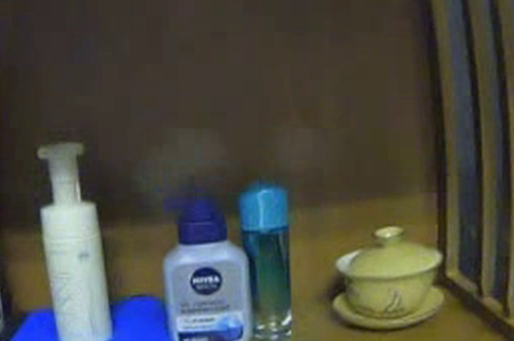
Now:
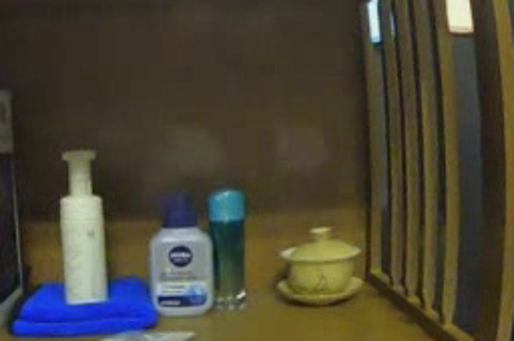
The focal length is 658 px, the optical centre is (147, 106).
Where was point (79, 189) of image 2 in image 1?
[64, 196]
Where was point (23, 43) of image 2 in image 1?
out of view
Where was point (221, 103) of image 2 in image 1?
[247, 68]
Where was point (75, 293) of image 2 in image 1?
[69, 332]
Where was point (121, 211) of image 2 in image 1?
[124, 215]
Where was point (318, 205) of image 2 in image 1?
[381, 195]
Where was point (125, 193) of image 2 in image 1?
[128, 192]
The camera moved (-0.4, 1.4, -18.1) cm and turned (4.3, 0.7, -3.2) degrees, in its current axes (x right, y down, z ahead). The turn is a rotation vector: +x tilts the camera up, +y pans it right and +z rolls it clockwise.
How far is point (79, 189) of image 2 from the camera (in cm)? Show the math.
In image 1: (64, 196)
Lens distortion: too large to triangulate
Estimated depth ≈ 65.5 cm
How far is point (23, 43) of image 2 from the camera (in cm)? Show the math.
In image 1: out of view, so can't triangulate
Estimated depth ≈ 76.8 cm
